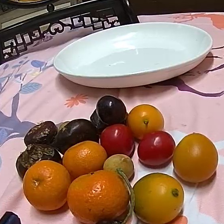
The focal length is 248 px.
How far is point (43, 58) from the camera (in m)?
0.499
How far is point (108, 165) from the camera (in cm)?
19.6
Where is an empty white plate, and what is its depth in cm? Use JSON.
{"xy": [90, 78], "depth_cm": 29.1}
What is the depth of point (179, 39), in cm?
41.1
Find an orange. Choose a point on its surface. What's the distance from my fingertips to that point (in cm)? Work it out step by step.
Where the fingertips would meet: at (128, 211), depth: about 12.9 cm
Orange: at (98, 196), depth: about 15.9 cm
Forward = object depth - fingertip depth = 15.9 - 12.9 = 3.0 cm
Right of the fingertips: about -2.0 cm
Down from the fingertips: about -0.1 cm
Distance = sqrt(forward^2 + right^2 + down^2) = sqrt(3.0^2 + (-2.0)^2 + (-0.1)^2) = 3.6 cm
